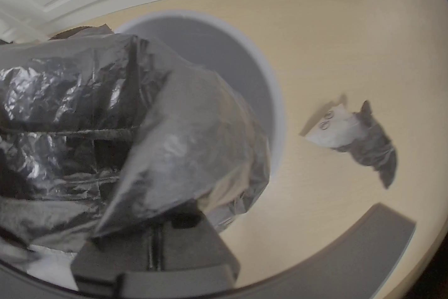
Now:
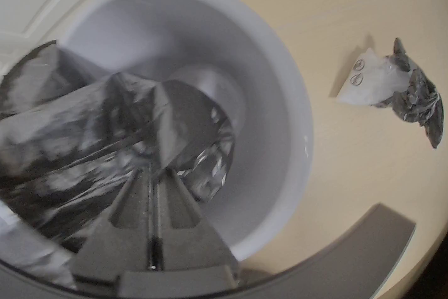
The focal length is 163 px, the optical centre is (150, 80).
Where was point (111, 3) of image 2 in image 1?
[173, 18]
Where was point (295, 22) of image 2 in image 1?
[284, 69]
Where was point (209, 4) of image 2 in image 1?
[241, 43]
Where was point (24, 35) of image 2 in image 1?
[44, 8]
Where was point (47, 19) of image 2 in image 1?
[73, 1]
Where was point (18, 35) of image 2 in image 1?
[39, 6]
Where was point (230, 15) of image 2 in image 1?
[251, 53]
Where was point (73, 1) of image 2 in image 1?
out of view
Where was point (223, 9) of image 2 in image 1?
[249, 48]
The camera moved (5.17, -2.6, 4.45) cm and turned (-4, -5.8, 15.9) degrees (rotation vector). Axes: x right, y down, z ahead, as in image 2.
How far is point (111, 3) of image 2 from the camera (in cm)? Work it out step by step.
Match in image 1: (173, 18)
Lens distortion: too large to triangulate
Depth by eye ≈ 11.9 cm
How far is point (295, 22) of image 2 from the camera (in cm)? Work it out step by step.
Match in image 1: (284, 69)
Lens distortion: too large to triangulate
Depth by eye ≈ 22.4 cm
